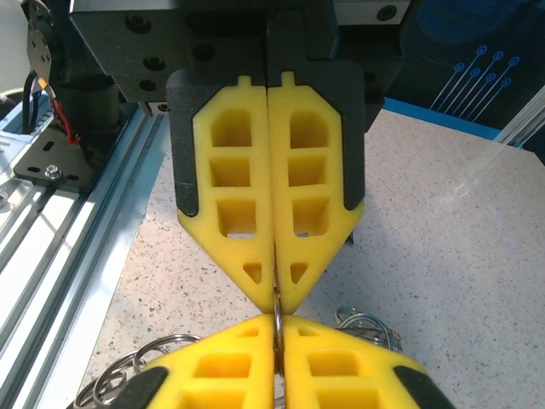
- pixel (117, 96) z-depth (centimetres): 35.5
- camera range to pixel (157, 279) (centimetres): 29.0
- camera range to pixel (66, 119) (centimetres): 33.3
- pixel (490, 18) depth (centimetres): 57.8
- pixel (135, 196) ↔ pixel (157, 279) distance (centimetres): 10.8
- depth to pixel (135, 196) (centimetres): 35.3
